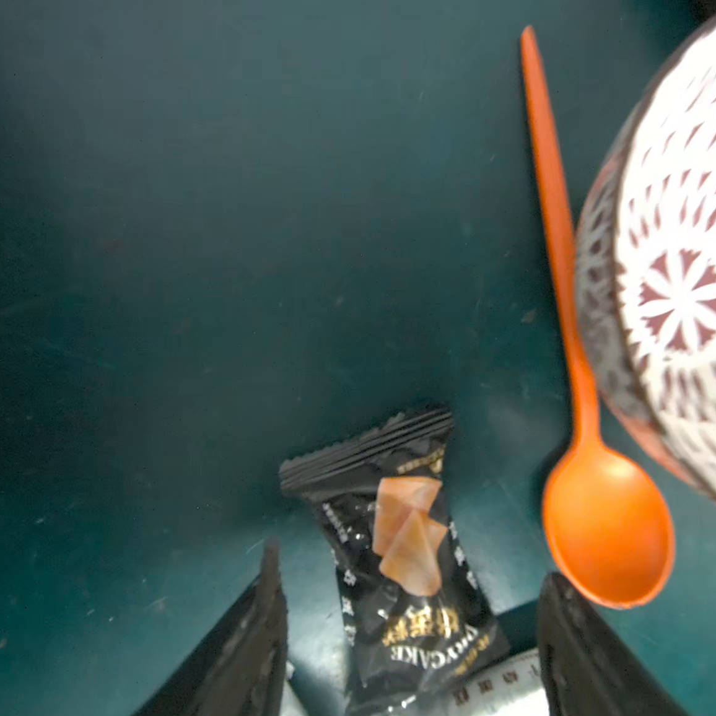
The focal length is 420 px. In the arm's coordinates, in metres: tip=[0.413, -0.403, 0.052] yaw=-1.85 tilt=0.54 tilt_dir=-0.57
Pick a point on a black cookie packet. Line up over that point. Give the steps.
Black cookie packet: pixel (404, 567)
Going straight down, the gripper lands at: (401, 551)
Error right in the image ≈ 0.001 m
Error up in the image ≈ -0.004 m
Image right, in the arm's axes = (cos(yaw), sin(yaw)) = (cos(-1.85), sin(-1.85)) = (-0.276, -0.961)
Image up, in the arm's axes = (-sin(yaw), cos(yaw)) = (0.961, -0.276)
Move = error right * image right + error up * image up = 0.001 * (-0.276, -0.961) + (-0.004) * (0.961, -0.276) = (-0.004, 0.000) m
Goal = tip + move = (0.413, -0.403) + (-0.004, 0.000) = (0.409, -0.403) m
Distance to move = sqrt((-0.004)^2 + 0.000^2) = 0.004 m
Lined up to begin with (within 0.02 m)? 0.004 < 0.02, so yes
